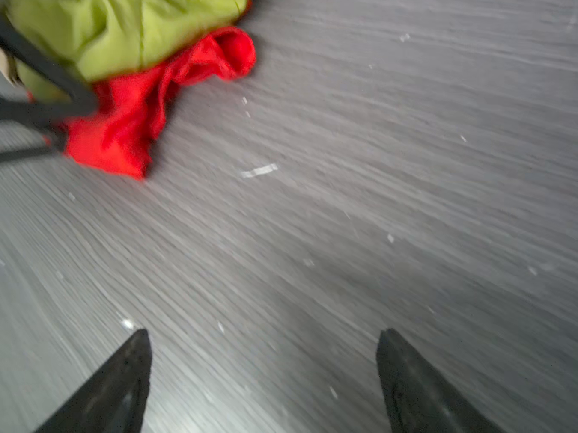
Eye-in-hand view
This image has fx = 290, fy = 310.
### If a person nudged the red cloth at <112, 137> into line with the gripper, toward which side of the image would they nudge it? Answer in JSON.
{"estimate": "right"}

### fingertips past the red cloth at <112, 137> after moving the gripper 20 cm forward? Answer in JSON.
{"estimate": true}

